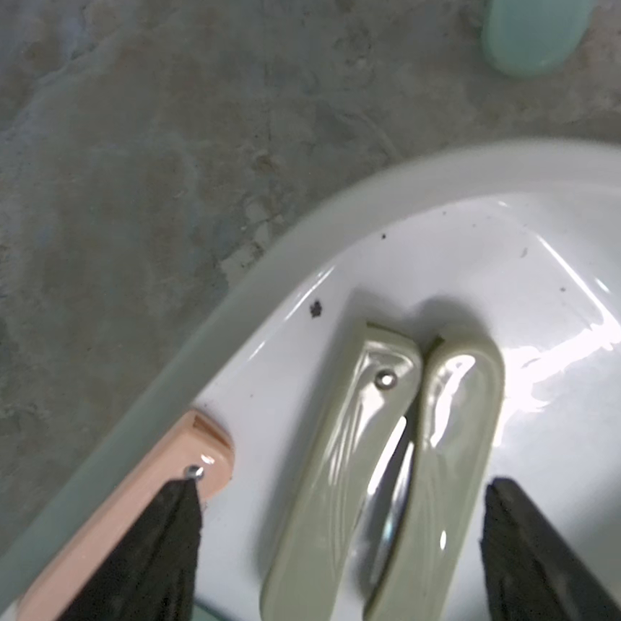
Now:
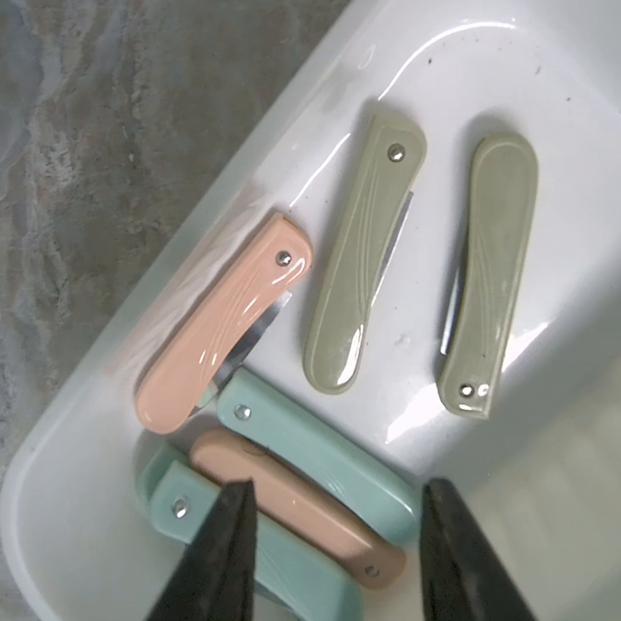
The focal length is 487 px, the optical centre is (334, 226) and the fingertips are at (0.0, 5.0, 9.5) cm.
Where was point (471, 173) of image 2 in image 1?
[423, 377]
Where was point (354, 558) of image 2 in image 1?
out of view
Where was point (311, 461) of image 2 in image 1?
out of view
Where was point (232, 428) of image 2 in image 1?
out of view
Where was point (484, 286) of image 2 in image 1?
[430, 514]
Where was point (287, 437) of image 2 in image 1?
out of view
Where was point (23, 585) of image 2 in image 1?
out of view
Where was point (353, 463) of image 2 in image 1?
out of view
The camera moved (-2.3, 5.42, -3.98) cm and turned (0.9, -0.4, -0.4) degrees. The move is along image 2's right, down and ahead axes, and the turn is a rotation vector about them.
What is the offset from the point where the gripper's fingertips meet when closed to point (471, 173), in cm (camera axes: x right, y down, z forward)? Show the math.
Same point in image 1: (423, 377)
Lens distortion: small
Corrected for the turn = (423, 377) rotated by (-0.9, 0.4, 0.4) degrees = (426, 386)
Disparity in y = 386 - 173 = 213 px
Pixels from centre = 386 - 226 = 160 px
Depth = (focal length * move down - pixels from centre * move ahead) / disparity = (487 * 5.42 - 160 * (-3.98)) / 213 = (2639.54 - (-636.8)) / 213 = 3276.34 / 213 = 15.4 cm
Right of the camera = (x - centre x) * depth / focal length = (471 - 334) * 15.4 / 487 = 4.3 cm
Down from the camera = (y - centre y) * depth / focal length = (173 - 226) * 15.4 / 487 = -1.7 cm
From the fingertips = (right, down, depth) - fingertips = (4.3, -1.7, 15.4) - (0.0, 5.0, 9.5) = (4.3, -6.7, 5.9) cm
Between the fingers? no
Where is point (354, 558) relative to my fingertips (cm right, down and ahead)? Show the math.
Same point in image 1: out of view, so can't triangulate
Estimated depth: about 20.0 cm
Right of the camera: about 0.8 cm
Down from the camera: about 12.8 cm
From the fingertips = (right, down, depth) - fingertips = (0.8, 12.8, 20.0) - (0.0, 5.0, 9.5) = (0.8, 7.8, 10.5) cm
Between the fingers? no
